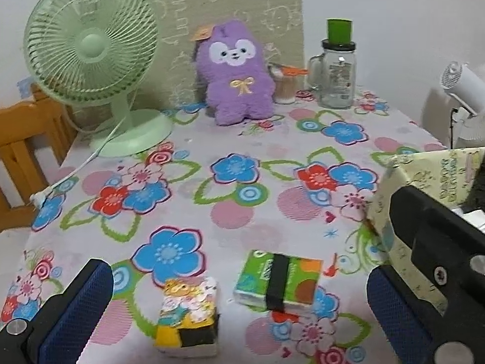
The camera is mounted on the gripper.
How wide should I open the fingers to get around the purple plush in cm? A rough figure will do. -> 12cm.
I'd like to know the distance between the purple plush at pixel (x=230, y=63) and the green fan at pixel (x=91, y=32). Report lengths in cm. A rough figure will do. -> 27cm.
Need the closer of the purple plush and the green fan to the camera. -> The green fan.
